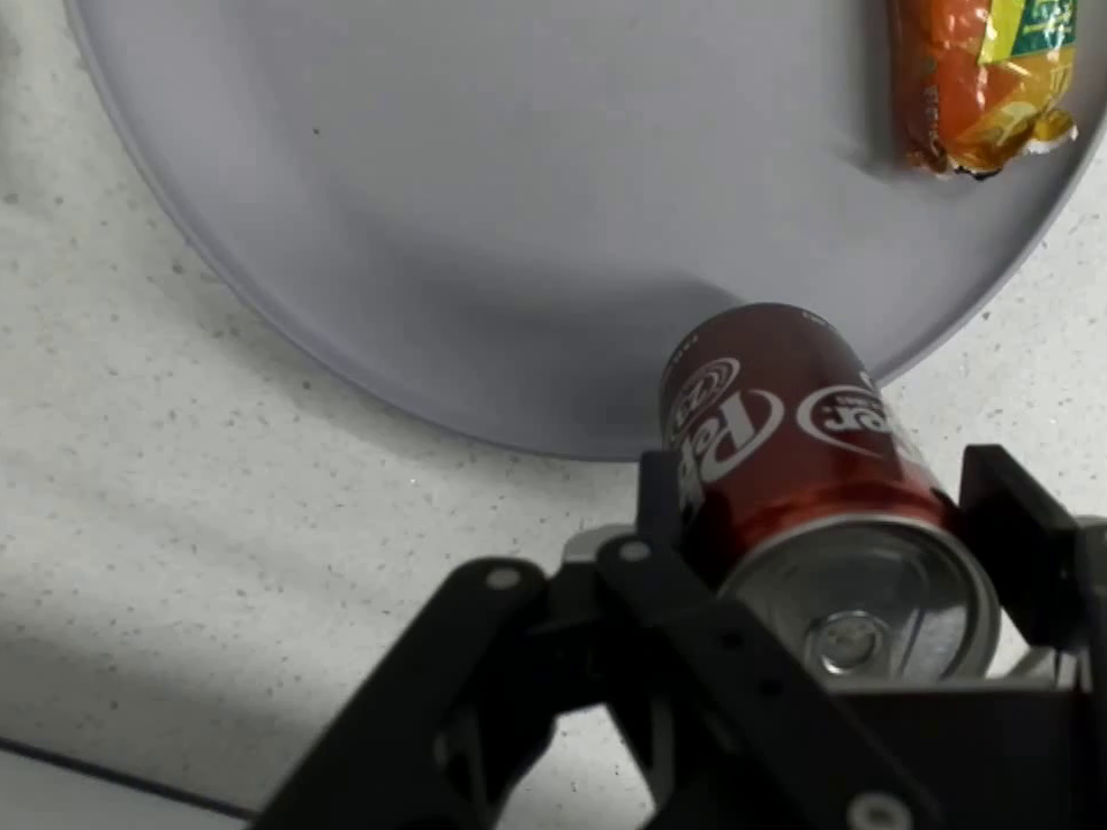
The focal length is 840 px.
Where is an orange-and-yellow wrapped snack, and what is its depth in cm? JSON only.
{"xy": [979, 87], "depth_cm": 20.9}
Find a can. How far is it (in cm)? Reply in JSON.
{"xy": [776, 428], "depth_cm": 15.9}
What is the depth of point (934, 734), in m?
0.087
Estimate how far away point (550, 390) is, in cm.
26.4
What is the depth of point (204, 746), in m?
0.326
